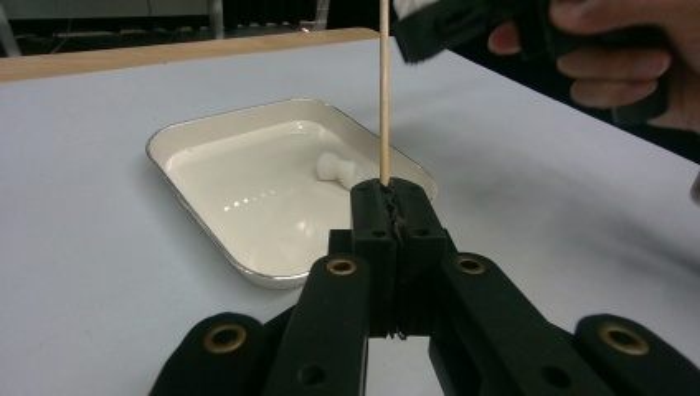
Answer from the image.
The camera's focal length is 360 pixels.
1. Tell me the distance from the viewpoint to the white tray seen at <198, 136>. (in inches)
9.9 in
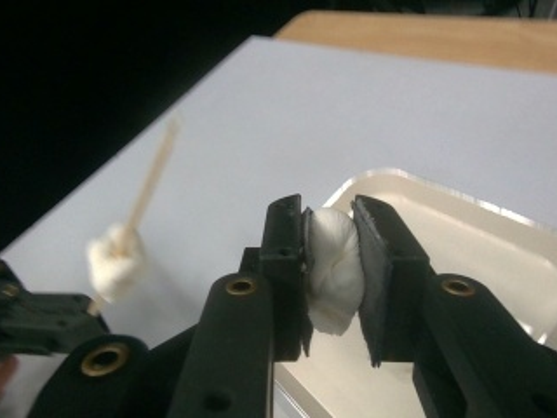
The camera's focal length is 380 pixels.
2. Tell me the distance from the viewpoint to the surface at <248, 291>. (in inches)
2.7 in
